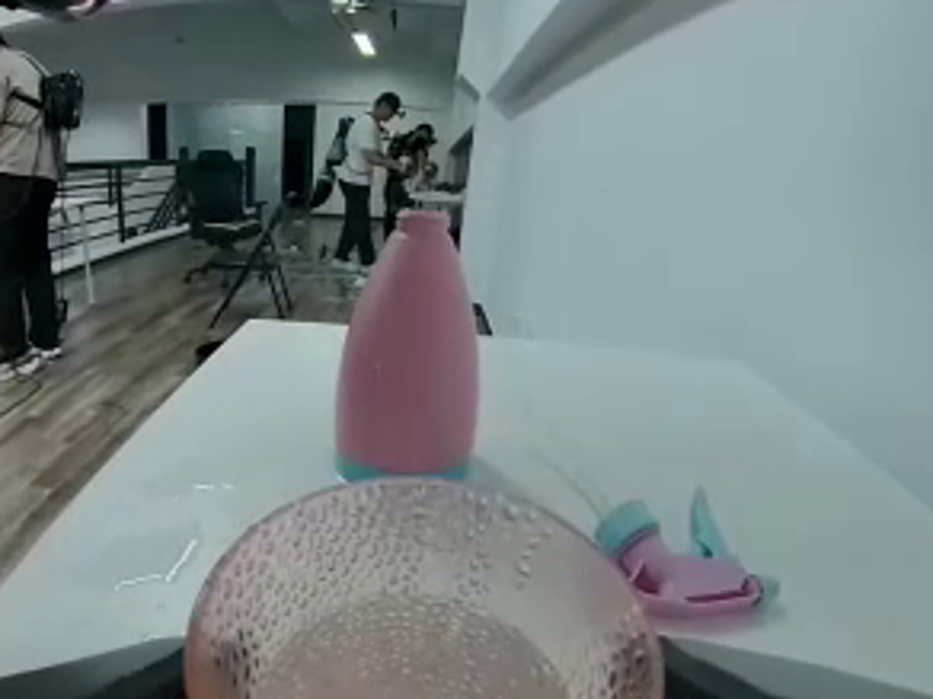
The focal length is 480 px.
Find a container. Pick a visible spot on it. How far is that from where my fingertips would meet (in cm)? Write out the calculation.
Where the fingertips would meet: pixel (401, 636), depth ≈ 10.7 cm
Container: pixel (404, 352), depth ≈ 25.2 cm
Forward = object depth − fingertip depth = 25.2 − 10.7 = 14.5 cm
Right of the fingertips ≈ -0.7 cm
Down from the fingertips ≈ -8.3 cm
Distance = √(forward² + right² + down²) = √(14.5² + (-0.7)² + (-8.3)²) = 16.7 cm
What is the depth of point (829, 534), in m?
0.257
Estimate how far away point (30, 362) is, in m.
2.137
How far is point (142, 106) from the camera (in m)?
4.067
